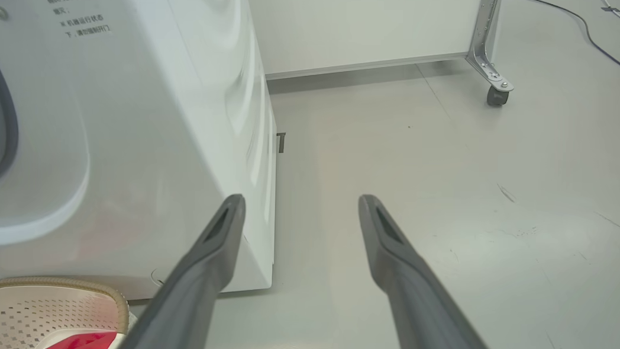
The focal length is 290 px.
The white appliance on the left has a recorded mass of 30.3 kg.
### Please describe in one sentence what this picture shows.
Two grey gripper fingers extend over a pale, glossy floor, with a white appliance and a beige perforated basket on the left and a metal leg on a caster in the upper right.

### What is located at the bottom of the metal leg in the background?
A black caster wheel.

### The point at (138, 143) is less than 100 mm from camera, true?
no

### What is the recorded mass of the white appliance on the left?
30.3 kg

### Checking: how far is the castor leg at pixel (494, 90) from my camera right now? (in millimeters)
Looks like 773 mm.

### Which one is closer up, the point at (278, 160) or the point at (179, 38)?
I'd say the point at (179, 38).

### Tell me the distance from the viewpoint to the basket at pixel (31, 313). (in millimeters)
The camera is 400 mm from the basket at pixel (31, 313).

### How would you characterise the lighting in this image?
The scene is brightly and fairly evenly lit, with soft reflections on the glossy surfaces.

